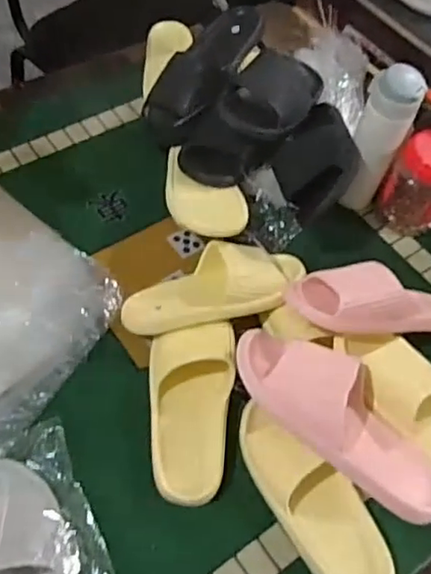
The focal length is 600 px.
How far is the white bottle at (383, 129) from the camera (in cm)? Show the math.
Endpoints: (407, 64), (349, 209)
True span ~ 21.8 cm
Span in pixels = sqrt((407 - 349)**2 + (209 - 64)**2) = 156 px
Depth = focal length * true span / span in pixels = 600 * 21.8 / 156 = 83.8 cm
